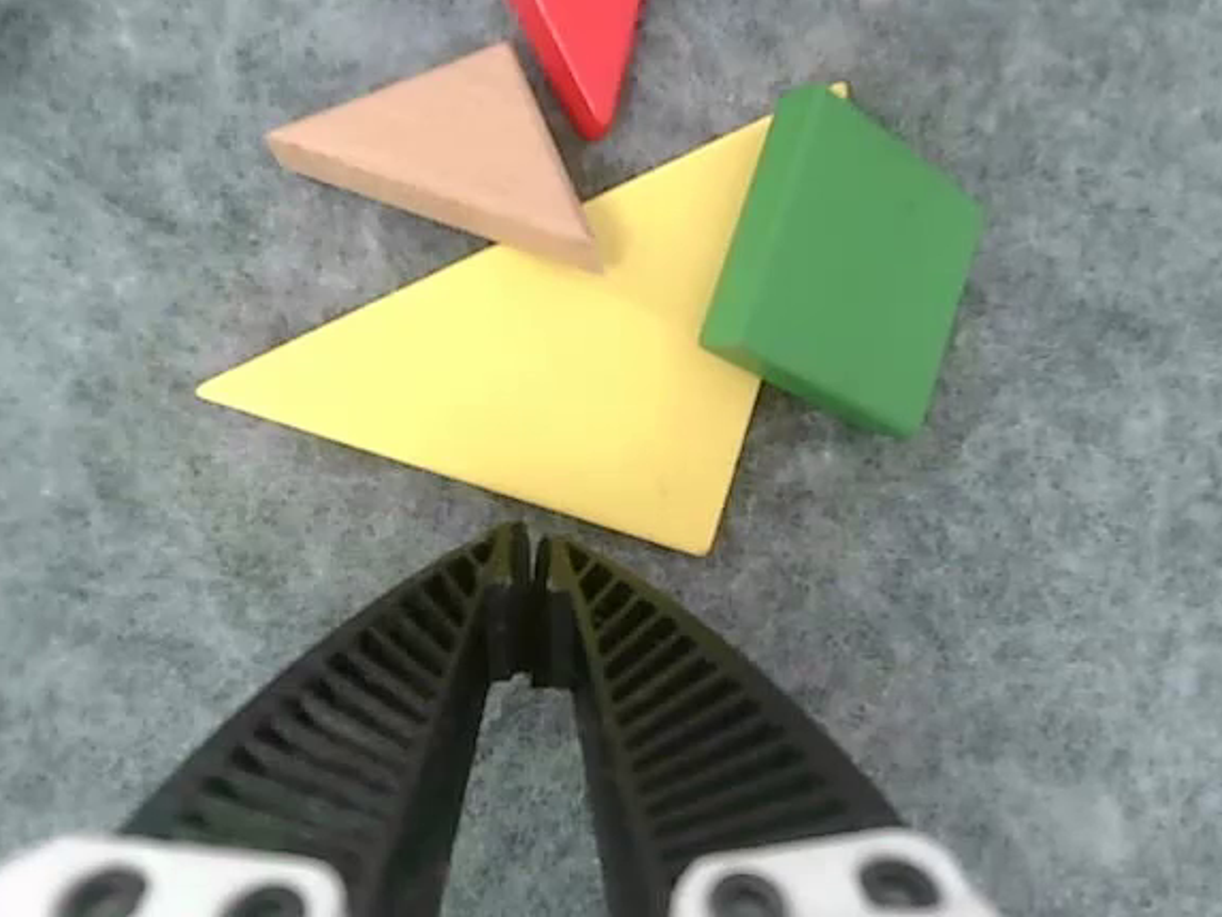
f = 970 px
[INFO] dist the yellow triangle at 523,376 to the green square at 841,261 (centimeters): 4.4
[INFO] required jaw opening for the green square (centimeters): 3.3
[INFO] the yellow triangle at 523,376 distance from viewpoint (centimeters): 12.7
